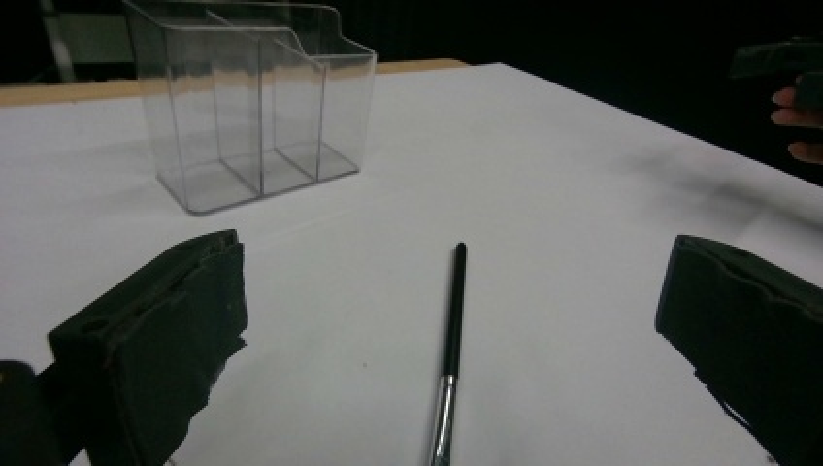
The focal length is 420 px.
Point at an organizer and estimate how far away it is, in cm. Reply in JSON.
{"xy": [255, 78], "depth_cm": 22.1}
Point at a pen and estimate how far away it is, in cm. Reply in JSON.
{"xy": [443, 418], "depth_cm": 16.5}
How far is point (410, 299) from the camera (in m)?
0.218
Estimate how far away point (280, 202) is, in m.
0.267
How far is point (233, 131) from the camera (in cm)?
23.0
